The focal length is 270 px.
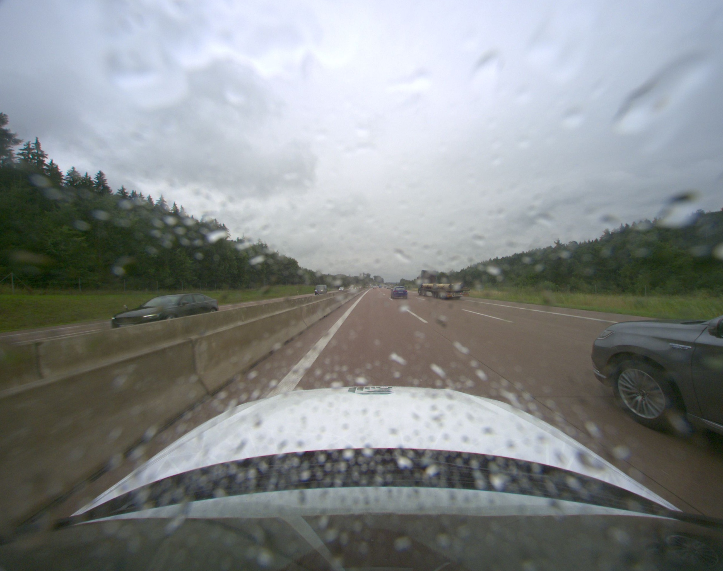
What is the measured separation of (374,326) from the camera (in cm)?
1024

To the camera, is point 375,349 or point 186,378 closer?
point 186,378

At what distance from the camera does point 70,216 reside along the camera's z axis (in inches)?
1493

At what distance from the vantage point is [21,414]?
6.30 feet

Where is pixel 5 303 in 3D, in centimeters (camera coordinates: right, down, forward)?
(-2715, 143, 2038)

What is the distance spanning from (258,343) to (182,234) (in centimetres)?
5721

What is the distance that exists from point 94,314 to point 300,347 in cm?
2851

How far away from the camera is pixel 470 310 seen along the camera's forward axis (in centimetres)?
1618

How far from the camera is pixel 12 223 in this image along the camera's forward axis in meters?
27.4

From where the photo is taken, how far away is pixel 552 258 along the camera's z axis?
6480 cm

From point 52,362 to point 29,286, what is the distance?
38.5 m

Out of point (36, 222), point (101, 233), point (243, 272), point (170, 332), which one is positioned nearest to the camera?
point (170, 332)

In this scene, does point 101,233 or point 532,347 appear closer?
point 532,347

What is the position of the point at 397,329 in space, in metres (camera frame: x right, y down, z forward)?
(1.08, 1.57, 9.47)

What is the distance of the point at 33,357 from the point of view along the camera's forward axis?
3761 millimetres

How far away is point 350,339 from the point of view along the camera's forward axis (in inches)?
310

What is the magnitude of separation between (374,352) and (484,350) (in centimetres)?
257

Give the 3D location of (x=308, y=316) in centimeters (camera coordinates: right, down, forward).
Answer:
(-228, 126, 1051)

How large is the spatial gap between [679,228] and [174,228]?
8927 cm

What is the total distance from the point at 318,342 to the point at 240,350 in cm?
250

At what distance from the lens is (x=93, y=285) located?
107 ft

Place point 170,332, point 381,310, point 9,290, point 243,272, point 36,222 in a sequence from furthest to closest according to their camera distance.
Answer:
point 243,272 > point 36,222 > point 9,290 > point 381,310 > point 170,332

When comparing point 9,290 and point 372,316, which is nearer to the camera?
point 372,316
